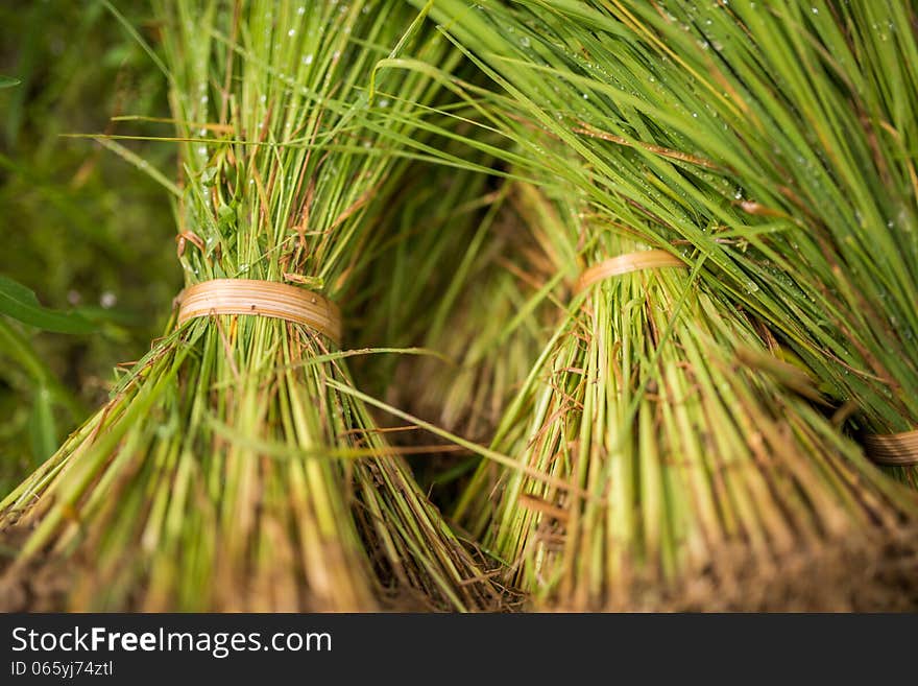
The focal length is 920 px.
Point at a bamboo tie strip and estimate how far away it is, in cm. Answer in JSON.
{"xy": [262, 304], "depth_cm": 34.9}
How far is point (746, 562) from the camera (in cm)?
28.5
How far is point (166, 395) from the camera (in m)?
0.329
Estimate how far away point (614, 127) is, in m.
0.348
